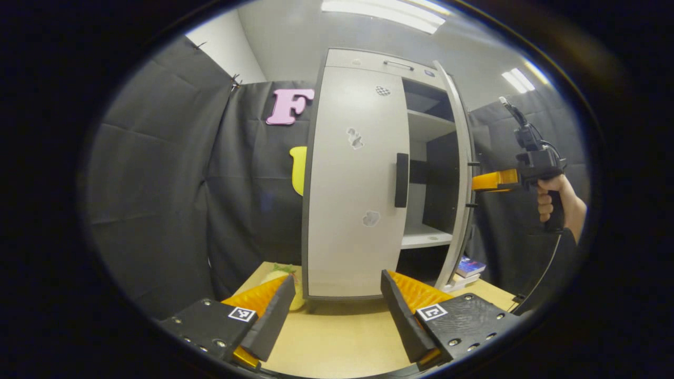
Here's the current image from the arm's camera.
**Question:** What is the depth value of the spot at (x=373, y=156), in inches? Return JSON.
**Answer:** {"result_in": 16.1}

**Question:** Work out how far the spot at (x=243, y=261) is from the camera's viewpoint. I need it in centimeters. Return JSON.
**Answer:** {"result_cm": 86.1}

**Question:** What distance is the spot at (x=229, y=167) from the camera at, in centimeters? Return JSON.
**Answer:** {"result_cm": 81.0}

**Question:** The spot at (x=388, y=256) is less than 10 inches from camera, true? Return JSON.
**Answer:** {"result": false}

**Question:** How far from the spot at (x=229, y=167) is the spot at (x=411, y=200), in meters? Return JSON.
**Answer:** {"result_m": 0.982}

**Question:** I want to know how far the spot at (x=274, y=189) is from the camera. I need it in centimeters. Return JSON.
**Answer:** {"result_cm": 88.5}

